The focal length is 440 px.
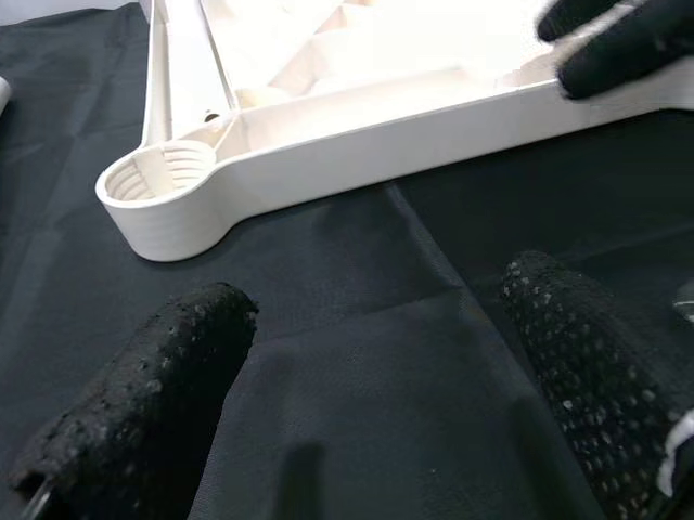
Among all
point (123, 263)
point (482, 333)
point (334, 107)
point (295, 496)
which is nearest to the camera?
point (295, 496)

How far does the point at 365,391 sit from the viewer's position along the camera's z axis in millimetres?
142

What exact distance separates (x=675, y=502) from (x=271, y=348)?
0.400ft

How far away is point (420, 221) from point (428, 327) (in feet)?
0.19

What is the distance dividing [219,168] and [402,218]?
0.08m

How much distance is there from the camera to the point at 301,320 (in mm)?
165

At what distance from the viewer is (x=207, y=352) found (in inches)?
3.01

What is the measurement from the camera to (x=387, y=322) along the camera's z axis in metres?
0.16

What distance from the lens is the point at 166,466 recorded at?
0.06 metres

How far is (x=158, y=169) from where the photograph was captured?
0.20 meters

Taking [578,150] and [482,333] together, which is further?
[578,150]

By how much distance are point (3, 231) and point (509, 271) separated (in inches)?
9.45

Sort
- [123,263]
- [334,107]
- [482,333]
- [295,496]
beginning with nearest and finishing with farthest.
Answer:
[295,496] < [482,333] < [123,263] < [334,107]

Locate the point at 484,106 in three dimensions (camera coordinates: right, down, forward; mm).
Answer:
(65, -75, 213)

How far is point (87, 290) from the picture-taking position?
0.18 metres

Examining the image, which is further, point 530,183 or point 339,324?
point 530,183

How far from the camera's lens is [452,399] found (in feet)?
0.45

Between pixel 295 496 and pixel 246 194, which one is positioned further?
pixel 246 194

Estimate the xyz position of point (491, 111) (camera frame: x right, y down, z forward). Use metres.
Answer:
(0.070, -0.073, 0.216)

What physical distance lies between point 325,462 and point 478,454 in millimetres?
44

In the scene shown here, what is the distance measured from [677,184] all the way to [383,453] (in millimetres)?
181

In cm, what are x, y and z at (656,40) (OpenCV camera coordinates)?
(8.9, -6.4, 12.6)

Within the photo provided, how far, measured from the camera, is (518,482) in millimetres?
119
